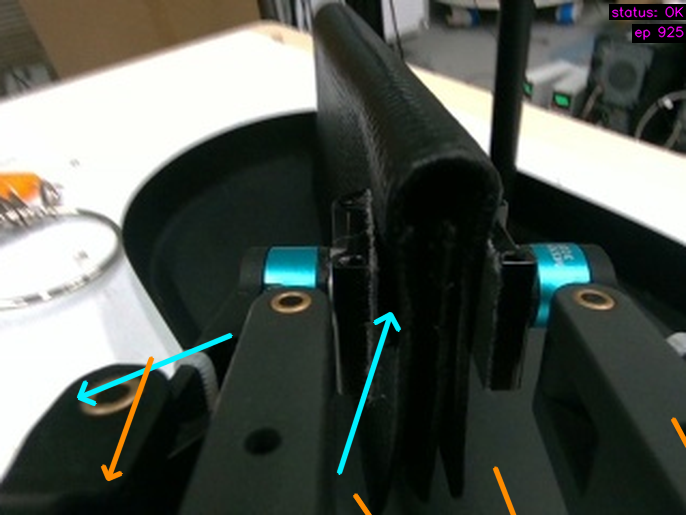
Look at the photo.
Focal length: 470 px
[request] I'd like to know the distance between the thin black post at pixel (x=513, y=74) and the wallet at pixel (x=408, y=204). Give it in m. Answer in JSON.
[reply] {"result_m": 0.108}
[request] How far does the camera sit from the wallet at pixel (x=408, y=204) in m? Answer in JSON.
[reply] {"result_m": 0.083}
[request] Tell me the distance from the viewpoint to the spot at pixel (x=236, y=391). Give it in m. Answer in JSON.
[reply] {"result_m": 0.059}
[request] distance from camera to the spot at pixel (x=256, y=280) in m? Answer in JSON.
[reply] {"result_m": 0.090}
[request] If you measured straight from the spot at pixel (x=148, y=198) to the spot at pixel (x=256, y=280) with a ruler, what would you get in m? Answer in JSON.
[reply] {"result_m": 0.174}
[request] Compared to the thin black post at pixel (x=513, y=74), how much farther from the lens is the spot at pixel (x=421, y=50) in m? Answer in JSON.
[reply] {"result_m": 2.173}
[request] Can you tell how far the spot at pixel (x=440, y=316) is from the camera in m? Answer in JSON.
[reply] {"result_m": 0.090}
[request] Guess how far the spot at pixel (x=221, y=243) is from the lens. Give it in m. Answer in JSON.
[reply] {"result_m": 0.242}
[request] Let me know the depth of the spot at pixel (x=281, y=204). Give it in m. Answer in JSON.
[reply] {"result_m": 0.261}
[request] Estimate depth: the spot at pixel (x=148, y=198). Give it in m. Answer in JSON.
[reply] {"result_m": 0.241}
